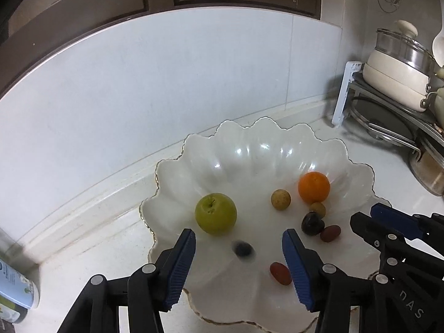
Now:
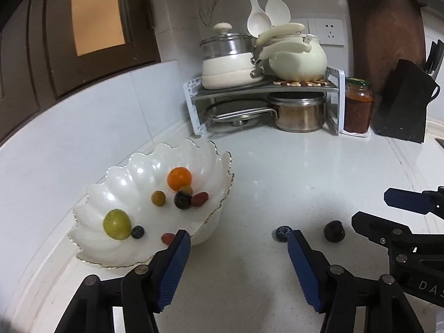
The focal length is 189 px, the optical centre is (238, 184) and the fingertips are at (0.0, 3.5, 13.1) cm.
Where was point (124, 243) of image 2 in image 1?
[214, 242]
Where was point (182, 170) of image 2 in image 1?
[324, 182]
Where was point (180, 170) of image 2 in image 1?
[322, 180]
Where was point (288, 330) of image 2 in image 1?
out of view
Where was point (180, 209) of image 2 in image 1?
[304, 232]
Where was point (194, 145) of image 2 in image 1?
[346, 154]
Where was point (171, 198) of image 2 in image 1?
[295, 208]
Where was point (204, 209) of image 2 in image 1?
[330, 247]
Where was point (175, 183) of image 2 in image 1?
[310, 194]
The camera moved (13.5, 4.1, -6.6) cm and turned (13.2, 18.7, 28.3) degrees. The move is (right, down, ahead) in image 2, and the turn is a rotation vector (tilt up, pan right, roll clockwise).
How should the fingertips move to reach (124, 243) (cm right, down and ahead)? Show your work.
Match in image 1: (214, 242)
Lens distortion: too large to triangulate
Estimated depth ≈ 24.4 cm
Right of the camera ≈ -17.8 cm
Down from the camera ≈ 9.3 cm
From the fingertips = (right, down, depth) - fingertips = (-17.8, 9.3, 24.4) - (0.0, 3.5, 13.1) = (-17.8, 5.8, 11.3) cm
Between the fingers? no
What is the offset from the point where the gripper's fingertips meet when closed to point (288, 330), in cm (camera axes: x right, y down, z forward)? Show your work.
Match in image 1: out of view, so can't triangulate
Estimated depth ≈ 14.0 cm
Right of the camera ≈ 4.9 cm
Down from the camera ≈ 14.4 cm
From the fingertips = (right, down, depth) - fingertips = (4.9, 14.4, 14.0) - (0.0, 3.5, 13.1) = (4.9, 10.9, 0.9) cm
Between the fingers? no
